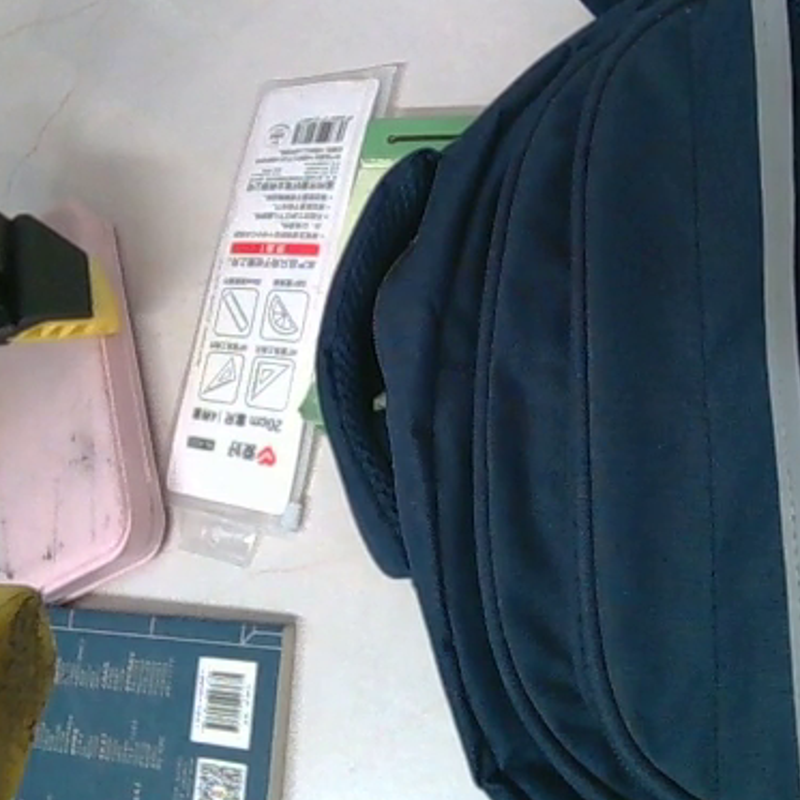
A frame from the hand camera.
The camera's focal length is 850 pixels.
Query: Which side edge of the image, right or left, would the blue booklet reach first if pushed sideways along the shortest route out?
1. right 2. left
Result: 2
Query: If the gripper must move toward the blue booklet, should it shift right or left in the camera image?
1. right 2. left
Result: 2
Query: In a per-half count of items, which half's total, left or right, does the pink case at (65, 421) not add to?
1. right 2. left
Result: 1
